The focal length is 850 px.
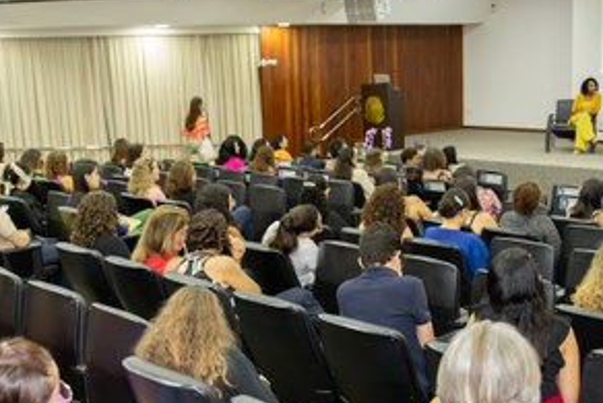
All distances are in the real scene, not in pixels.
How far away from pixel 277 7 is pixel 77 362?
12909 millimetres

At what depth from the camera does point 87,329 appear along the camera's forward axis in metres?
3.71

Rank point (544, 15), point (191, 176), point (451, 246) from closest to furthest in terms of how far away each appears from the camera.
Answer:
point (451, 246), point (191, 176), point (544, 15)

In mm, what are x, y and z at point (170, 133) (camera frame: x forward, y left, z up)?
(16207, 2482, 1289)

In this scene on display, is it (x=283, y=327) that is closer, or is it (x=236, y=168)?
(x=283, y=327)

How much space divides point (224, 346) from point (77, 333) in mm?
1137

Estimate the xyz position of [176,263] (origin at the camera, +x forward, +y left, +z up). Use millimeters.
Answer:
(4589, 673, -336)

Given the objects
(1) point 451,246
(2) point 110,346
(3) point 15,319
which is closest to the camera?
(2) point 110,346

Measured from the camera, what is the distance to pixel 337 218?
23.7 feet

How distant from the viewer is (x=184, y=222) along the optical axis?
4.80 m

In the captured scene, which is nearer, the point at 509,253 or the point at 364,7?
the point at 509,253

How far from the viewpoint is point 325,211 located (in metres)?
7.54

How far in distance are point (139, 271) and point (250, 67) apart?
1306cm

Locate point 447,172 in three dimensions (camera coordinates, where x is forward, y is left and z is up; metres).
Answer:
(8.46, -1.46, 0.29)

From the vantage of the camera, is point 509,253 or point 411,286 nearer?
point 509,253

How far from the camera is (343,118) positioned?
61.3 ft

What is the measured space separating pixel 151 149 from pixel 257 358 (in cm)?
1227

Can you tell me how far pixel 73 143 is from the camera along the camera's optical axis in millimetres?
15064

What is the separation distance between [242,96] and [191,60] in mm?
1350

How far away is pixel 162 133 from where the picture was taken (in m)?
16.1

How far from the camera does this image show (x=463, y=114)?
20490 millimetres

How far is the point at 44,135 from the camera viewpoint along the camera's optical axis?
14643mm

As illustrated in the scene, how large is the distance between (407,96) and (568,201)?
11891mm
